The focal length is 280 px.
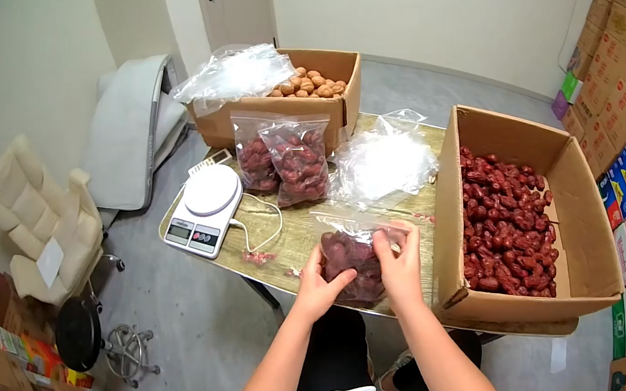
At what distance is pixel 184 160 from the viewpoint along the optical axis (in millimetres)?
1946

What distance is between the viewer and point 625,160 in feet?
2.875

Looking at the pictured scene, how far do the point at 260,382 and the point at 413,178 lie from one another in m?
0.487

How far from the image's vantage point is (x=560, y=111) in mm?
1761

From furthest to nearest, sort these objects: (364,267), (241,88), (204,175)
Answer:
(204,175)
(241,88)
(364,267)

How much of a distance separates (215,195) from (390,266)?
0.427 m

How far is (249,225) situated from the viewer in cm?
60.0

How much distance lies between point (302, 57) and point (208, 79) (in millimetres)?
257

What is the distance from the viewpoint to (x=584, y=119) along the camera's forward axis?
1.354 m

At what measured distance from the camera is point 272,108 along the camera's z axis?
550mm

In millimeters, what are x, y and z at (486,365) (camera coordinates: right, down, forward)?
(702, 734, 867)

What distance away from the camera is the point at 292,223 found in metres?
0.594

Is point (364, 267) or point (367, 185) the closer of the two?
point (364, 267)

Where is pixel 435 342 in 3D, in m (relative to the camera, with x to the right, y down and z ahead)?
(0.152, 0.192, 0.304)

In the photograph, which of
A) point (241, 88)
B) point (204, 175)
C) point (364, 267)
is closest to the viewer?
point (364, 267)

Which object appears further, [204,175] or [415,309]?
[204,175]

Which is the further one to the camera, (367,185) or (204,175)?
(204,175)

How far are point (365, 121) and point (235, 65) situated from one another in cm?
39.0

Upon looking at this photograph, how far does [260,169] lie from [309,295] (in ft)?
0.983

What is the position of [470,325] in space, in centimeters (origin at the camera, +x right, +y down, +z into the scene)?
(27.2, 23.5, 40.7)

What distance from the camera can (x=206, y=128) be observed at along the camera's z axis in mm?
659

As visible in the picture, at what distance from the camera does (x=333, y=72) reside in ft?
2.399

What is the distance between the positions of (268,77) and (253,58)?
113 millimetres
